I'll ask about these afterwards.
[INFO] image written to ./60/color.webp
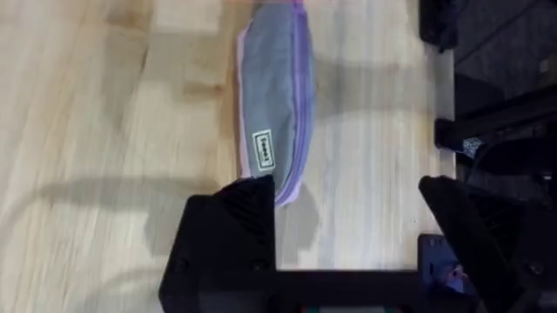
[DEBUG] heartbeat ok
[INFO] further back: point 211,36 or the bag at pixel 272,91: Point 211,36.
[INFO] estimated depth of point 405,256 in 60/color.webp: 0.424 m.
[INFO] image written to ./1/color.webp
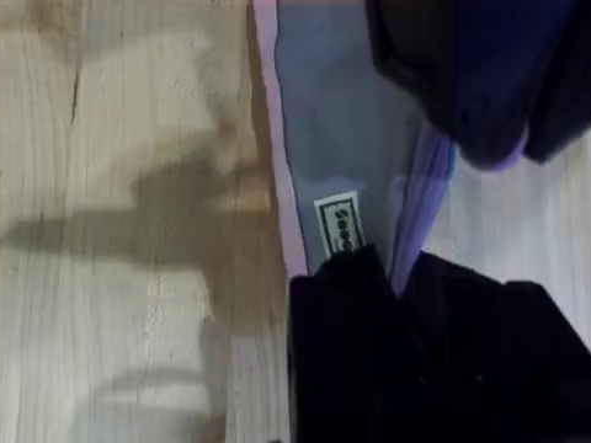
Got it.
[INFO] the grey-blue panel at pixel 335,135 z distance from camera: 0.205 m.
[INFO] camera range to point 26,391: 0.225 m.
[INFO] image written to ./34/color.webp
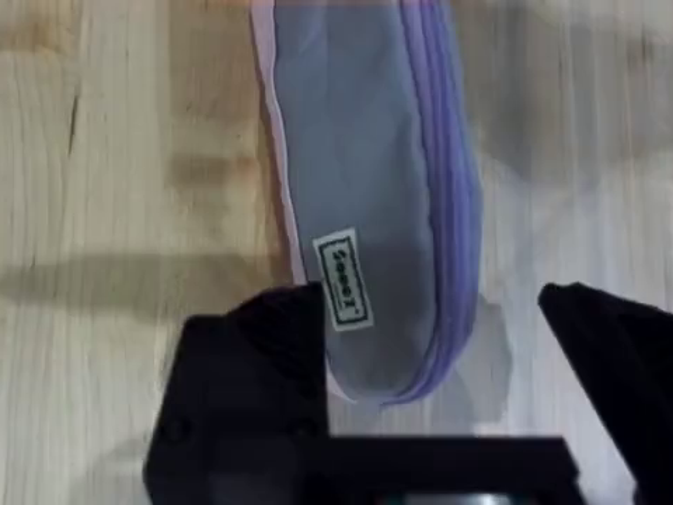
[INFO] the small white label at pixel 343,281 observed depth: 0.207 m.
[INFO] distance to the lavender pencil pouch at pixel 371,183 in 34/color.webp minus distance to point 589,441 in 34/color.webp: -0.091 m.
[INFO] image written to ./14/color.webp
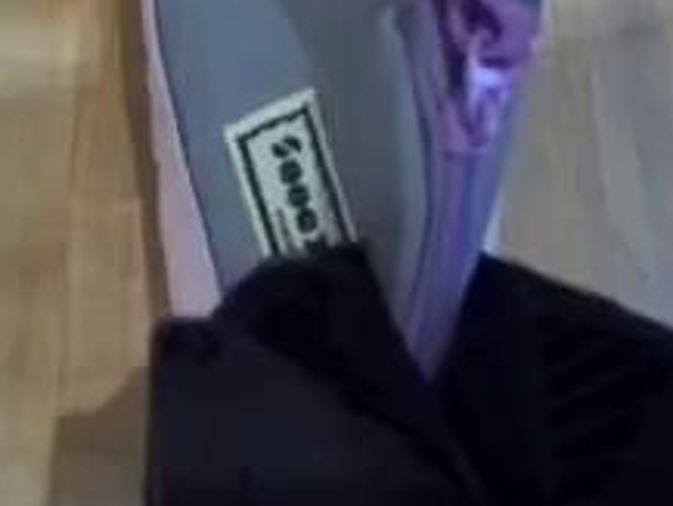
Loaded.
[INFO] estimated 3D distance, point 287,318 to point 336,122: 0.039 m.
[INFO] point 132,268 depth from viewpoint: 0.261 m.
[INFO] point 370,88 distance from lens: 0.186 m.
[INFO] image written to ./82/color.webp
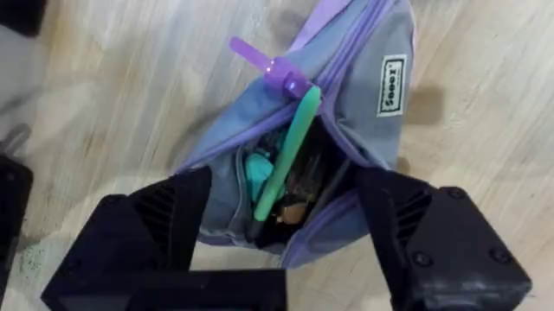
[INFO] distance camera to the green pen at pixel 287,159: 0.194 m.
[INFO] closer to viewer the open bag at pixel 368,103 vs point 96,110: The open bag at pixel 368,103.
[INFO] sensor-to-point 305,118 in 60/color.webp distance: 0.298 m.
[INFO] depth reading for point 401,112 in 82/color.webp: 0.222 m.
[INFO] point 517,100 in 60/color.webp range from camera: 0.381 m.
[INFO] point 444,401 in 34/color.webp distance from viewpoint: 0.272 m.
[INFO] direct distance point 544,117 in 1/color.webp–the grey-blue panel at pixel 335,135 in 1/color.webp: 0.088 m.
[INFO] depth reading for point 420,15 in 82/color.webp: 0.241 m.
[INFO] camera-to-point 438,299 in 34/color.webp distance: 0.185 m.
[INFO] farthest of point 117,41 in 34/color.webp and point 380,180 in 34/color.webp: Point 117,41 in 34/color.webp.
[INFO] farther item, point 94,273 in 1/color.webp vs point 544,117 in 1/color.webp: Point 94,273 in 1/color.webp.
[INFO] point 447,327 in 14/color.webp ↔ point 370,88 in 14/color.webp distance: 0.040 m.
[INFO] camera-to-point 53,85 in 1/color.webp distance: 0.244 m.
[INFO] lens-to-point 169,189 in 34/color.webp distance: 0.253 m.
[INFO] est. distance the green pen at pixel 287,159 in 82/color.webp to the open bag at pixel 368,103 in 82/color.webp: 0.063 m.
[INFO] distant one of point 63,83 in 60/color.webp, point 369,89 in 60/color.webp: Point 369,89 in 60/color.webp.
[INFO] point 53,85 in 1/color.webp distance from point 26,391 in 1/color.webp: 0.164 m.
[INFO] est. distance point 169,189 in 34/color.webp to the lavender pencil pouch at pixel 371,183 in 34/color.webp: 0.112 m.
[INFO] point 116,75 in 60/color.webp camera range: 0.335 m.
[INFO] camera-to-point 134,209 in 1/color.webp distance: 0.246 m.
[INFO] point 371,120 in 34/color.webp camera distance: 0.195 m.
